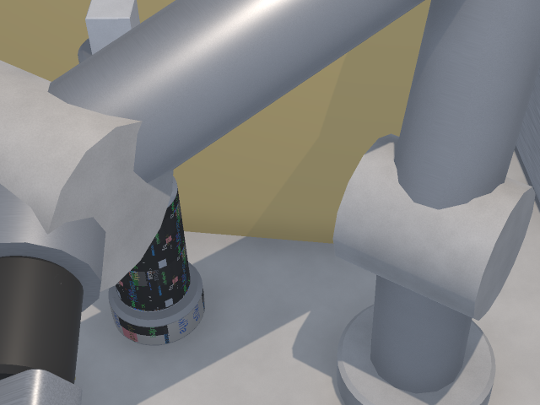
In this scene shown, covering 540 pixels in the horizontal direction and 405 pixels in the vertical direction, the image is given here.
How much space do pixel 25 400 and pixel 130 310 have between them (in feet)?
1.320

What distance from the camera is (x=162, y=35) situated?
1.538 ft

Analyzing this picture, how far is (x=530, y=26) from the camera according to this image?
1.745 feet

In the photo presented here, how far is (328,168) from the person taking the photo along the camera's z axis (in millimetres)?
817

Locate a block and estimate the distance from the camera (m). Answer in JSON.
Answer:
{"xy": [110, 21], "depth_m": 0.602}

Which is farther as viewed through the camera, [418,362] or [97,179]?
[418,362]

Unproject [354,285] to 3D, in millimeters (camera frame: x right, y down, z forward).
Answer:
(80, 78, 846)

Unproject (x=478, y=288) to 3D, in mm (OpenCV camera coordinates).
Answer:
(135, 56, 580)

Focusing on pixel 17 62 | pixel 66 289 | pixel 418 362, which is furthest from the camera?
pixel 17 62

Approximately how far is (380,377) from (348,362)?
0.030 metres

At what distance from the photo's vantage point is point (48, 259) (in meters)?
0.436

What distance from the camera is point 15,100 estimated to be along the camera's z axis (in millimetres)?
463

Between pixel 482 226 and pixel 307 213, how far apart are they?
0.991ft

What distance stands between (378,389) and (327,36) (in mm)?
344

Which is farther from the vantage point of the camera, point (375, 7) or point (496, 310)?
point (496, 310)

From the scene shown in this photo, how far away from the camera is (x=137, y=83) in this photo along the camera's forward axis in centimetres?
46.2

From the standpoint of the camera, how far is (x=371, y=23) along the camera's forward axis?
19.31 inches

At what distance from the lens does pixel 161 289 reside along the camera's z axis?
763 mm
